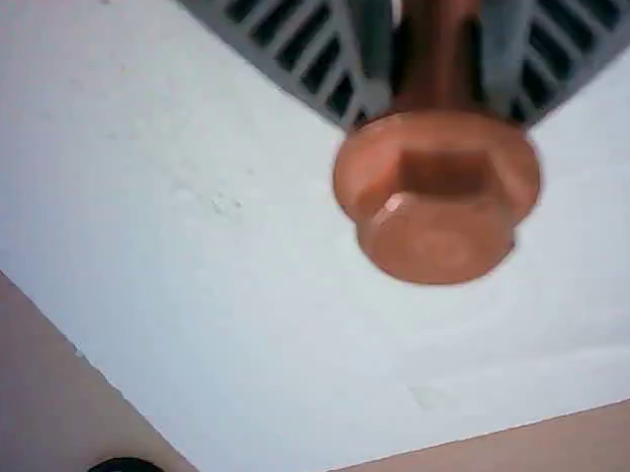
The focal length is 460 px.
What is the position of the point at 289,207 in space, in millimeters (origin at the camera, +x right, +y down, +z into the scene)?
(-13, -14, 232)

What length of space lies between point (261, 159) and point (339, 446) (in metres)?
0.158

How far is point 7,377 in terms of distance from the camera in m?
0.230

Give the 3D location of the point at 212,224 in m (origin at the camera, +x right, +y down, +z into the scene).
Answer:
(-0.055, -0.006, 0.245)

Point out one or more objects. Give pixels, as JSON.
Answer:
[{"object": "bolt", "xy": [437, 192]}]

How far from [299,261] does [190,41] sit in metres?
0.120

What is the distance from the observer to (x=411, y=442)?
257mm

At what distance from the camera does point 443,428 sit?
10.50 inches

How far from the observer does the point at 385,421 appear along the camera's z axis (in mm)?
261

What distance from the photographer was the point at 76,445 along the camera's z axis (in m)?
0.227

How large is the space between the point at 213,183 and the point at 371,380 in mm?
147

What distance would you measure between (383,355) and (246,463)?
9.6 cm

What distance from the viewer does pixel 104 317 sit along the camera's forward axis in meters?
0.258

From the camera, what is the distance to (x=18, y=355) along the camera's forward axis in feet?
0.773

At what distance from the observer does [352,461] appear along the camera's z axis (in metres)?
0.244
